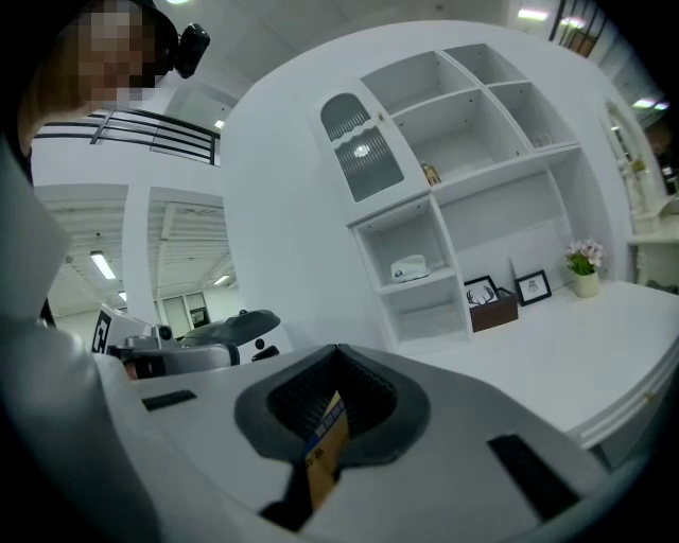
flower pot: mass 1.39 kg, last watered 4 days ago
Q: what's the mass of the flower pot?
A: 1.39 kg
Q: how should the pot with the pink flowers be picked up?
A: hold it gently around the pot and keep it upright so the flowers don't get crushed.
Q: From the camera's point of view, is the surface at (482,200) more than 40 cm away?
A: yes
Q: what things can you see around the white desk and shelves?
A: there's a pot of pink flowers, two dark-framed pictures, a brown box, a white object on a shelf and a cabinet door with ribbed glass.
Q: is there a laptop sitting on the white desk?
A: no, there isn't
Q: So how far away from us is the point seen at (408,268) in this picture? (Unit: centimetres) Reply in plain English.
A: It's about 51.8 cm away.
